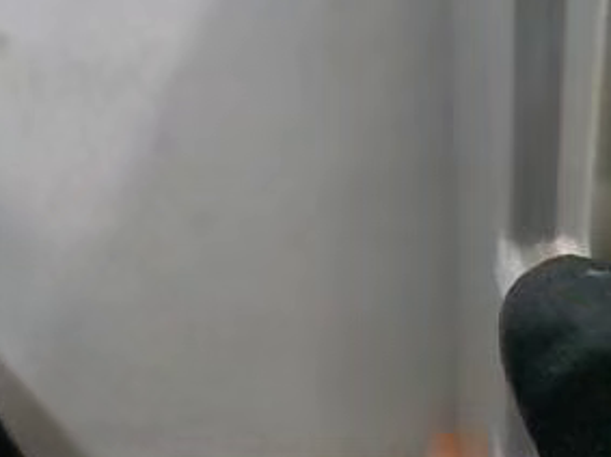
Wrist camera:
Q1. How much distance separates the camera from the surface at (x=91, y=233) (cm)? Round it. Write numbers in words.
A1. Ninety-three centimetres.

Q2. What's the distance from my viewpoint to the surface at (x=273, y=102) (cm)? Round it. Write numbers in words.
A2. Eighty-five centimetres.

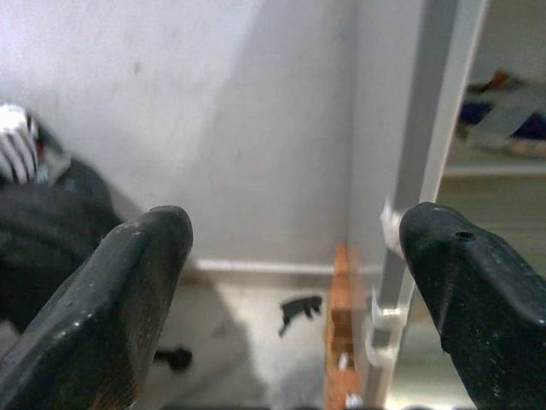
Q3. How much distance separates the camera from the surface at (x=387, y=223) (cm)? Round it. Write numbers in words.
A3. Twenty-seven centimetres.

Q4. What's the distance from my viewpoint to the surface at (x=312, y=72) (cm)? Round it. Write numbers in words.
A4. Sixty-four centimetres.

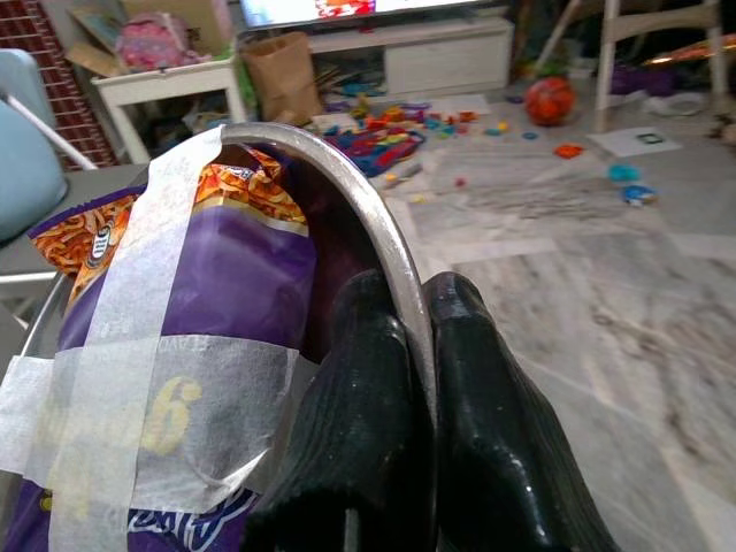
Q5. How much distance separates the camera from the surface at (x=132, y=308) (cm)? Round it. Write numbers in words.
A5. Eleven centimetres.

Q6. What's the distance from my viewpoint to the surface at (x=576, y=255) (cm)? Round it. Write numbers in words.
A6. One hundred twenty centimetres.

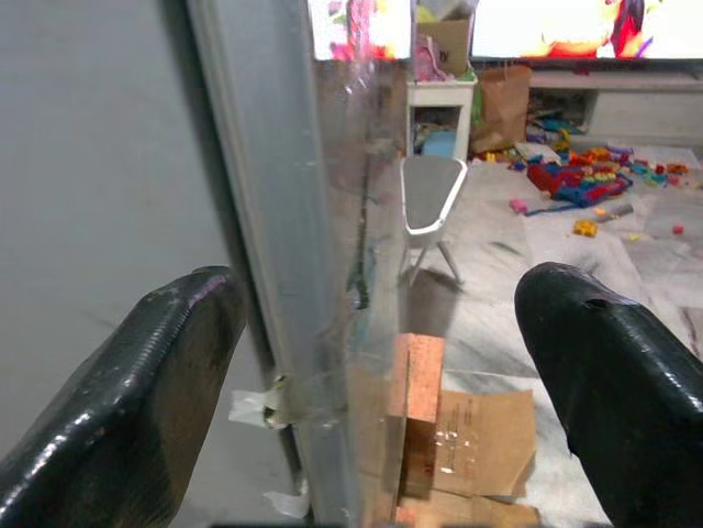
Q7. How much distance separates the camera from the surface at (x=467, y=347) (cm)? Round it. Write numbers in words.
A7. One hundred thirteen centimetres.

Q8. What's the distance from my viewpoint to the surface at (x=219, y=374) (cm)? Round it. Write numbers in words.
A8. Nine centimetres.

